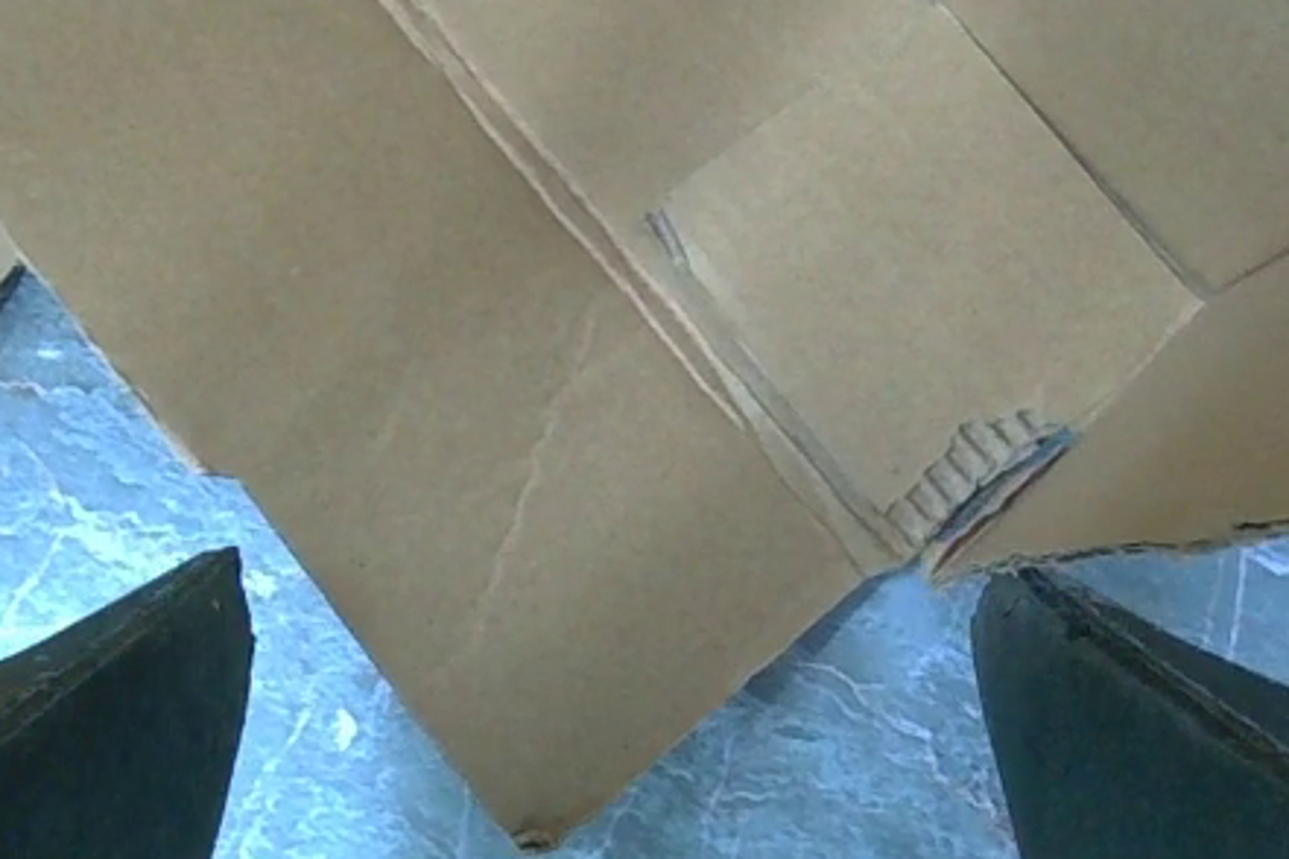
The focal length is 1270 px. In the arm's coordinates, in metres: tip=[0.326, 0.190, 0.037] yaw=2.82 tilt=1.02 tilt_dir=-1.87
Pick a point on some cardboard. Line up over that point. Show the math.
Cardboard: at (562, 223)
Spot straight below the gripper: (618, 580)
Error right in the picture ≈ -0.008 m
Error up in the picture ≈ 0.052 m
Picture right, in the arm's axes = (cos(yaw), sin(yaw)) = (cos(2.82), sin(2.82)) = (-0.949, 0.316)
Picture up, in the arm's axes = (-sin(yaw), cos(yaw)) = (-0.316, -0.949)
Move = error right × picture right + error up × picture up = -0.008 × (-0.949, 0.316) + 0.052 × (-0.316, -0.949) = (-0.009, -0.052) m
Target = tip + move = (0.326, 0.190) + (-0.009, -0.052) = (0.317, 0.138) m
Distance to move = √((-0.009)² + (-0.052)²) = 0.053 m
Lined up before the move (within 0.02 m)? 0.053 ≥ 0.02, so no
